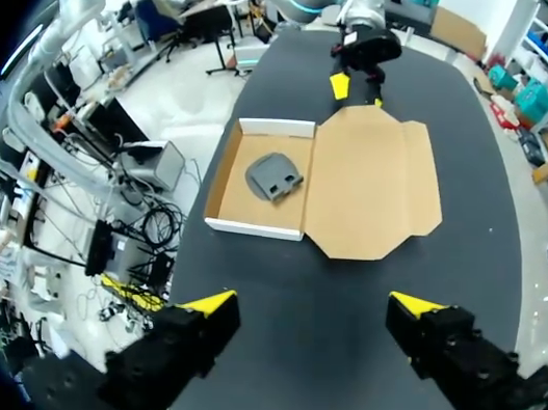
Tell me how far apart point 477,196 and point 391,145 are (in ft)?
0.82

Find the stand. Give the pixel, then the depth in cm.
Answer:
(275, 173), 34.8 cm

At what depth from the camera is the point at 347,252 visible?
0.24 metres

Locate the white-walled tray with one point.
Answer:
(259,224)

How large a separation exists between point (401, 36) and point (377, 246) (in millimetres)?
3020

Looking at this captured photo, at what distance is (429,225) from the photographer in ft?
0.69

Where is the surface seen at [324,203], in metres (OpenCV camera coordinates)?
(0.069, -0.001, 0.290)

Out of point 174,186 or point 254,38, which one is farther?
point 254,38

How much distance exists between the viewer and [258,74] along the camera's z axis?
501mm

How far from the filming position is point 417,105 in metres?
0.41

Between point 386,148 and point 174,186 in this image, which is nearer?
point 386,148

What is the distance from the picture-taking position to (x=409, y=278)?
10.81 inches

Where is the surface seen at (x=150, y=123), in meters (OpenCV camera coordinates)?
(-1.175, -0.750, 1.685)

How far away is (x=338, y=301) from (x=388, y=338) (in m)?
0.10

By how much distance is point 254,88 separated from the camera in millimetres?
476

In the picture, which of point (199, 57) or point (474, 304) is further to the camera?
point (199, 57)

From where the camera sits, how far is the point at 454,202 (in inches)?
12.00

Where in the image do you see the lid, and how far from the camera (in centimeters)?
(374, 181), 27.4 centimeters

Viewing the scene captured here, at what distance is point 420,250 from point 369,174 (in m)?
0.15

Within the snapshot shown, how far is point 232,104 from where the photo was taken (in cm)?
156.7
